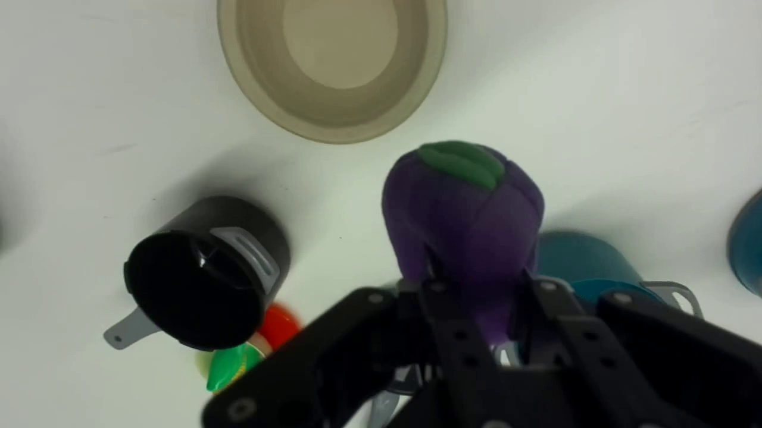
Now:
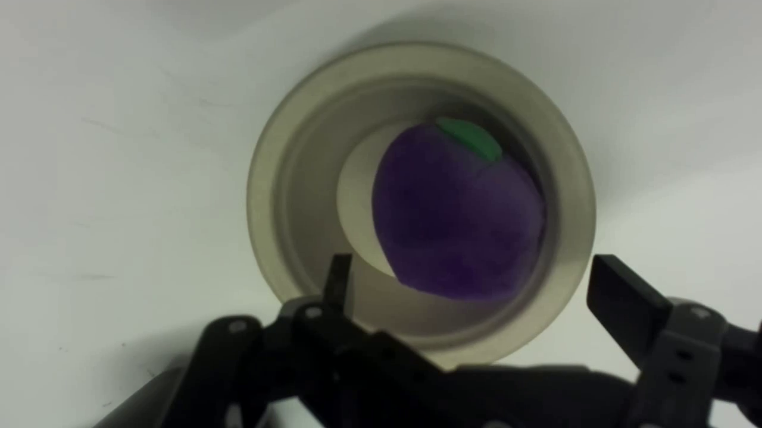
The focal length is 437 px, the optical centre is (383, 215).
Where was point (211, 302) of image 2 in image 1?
[213, 145]
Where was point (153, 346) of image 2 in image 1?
[177, 194]
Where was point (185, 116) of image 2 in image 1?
out of view
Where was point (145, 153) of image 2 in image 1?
[137, 33]
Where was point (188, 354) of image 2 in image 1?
[205, 193]
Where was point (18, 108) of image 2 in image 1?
[27, 18]
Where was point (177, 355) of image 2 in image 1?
[197, 196]
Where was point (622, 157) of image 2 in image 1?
out of view
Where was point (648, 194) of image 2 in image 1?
out of view
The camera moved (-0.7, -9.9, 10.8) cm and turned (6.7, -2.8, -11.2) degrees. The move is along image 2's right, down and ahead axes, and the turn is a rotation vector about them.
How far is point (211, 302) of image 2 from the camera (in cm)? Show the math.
In image 1: (213, 145)
Lens distortion: small
With the camera's turn undone = (213, 145) rotated by (-6.7, 2.8, 11.2) degrees = (251, 169)
Shift in y = 169 - 302 = -133 px
Pixels from centre = 169 - 215 = -46 px
Depth = (focal length × move down - pixels from centre × move ahead) / shift = (437 × (-9.9) - (-46) × 10.8) / (-133) = (-4326.3 - (-496.8)) / (-133) = -3829.5 / (-133) = 28.8 cm
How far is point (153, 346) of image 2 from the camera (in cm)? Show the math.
In image 1: (177, 194)
Lens distortion: small
With the camera's turn undone = (177, 194) rotated by (-6.7, 2.8, 11.2) degrees = (206, 208)
Shift in y = 208 - 346 = -138 px
Pixels from centre = 208 - 215 = -7 px
Depth = (focal length × move down - pixels from centre × move ahead) / shift = (437 × (-9.9) - (-7) × 10.8) / (-138) = (-4326.3 - (-75.6)) / (-138) = -4250.7 / (-138) = 30.8 cm
